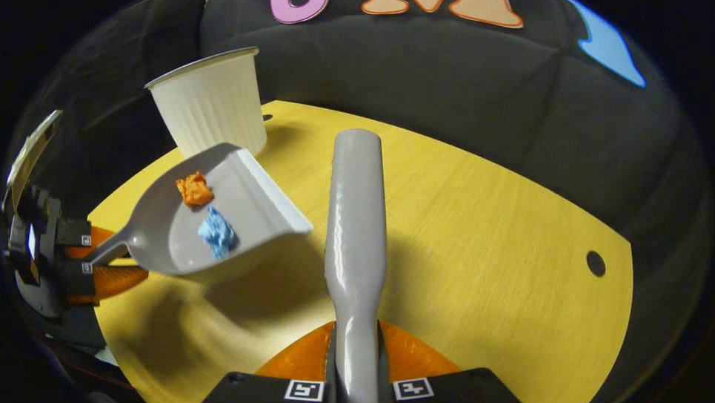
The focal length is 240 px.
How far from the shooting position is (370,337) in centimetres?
9.1

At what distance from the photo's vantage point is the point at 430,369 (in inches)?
2.85

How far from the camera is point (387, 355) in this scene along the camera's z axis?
8.6 centimetres

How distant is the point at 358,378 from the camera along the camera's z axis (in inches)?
2.96

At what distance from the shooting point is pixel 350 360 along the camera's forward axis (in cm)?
8.2

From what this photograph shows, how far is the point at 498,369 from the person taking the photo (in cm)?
16.6

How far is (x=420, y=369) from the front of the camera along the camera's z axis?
0.07 meters

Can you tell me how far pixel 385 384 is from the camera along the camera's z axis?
2.51 inches

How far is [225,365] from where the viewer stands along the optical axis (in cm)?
16.9

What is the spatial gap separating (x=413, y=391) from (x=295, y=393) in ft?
0.14

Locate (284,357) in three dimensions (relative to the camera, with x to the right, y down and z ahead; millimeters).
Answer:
(-33, 78, 82)

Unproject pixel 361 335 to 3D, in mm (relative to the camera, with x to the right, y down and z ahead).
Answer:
(2, 67, 90)

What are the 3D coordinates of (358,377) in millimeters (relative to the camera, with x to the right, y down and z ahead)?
(0, 83, 76)
